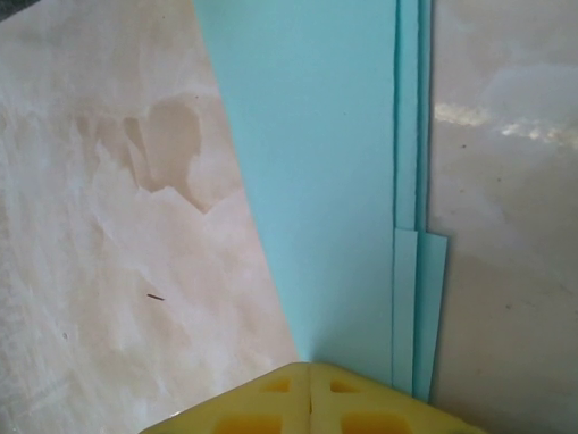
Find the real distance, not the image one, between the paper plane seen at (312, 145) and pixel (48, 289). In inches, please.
6.9 inches
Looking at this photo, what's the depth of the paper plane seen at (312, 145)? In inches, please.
3.3 inches
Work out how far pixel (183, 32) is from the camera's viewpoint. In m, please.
0.109 metres
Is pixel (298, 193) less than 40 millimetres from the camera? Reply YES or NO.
NO
